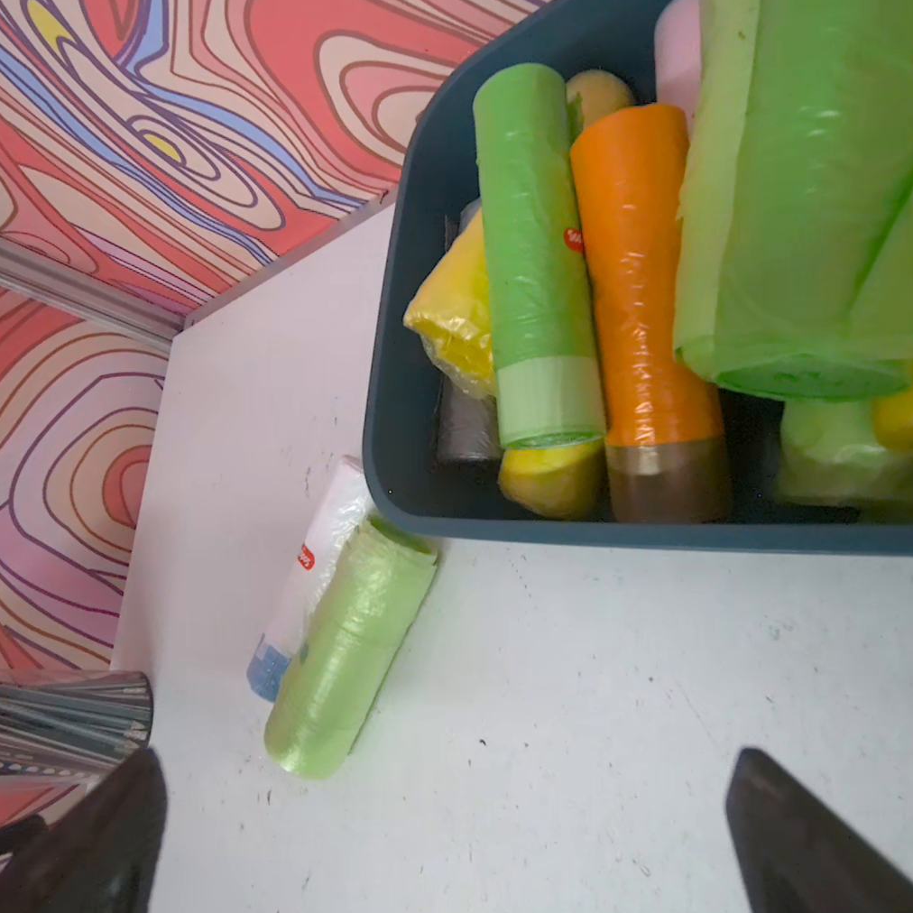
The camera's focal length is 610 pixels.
Checking alignment with the paler green roll at pixel <381, 582>: does the arm go left or right?
left
How far forward until the jaws are level with the paler green roll at pixel <381, 582>?
roughly 19.7 cm
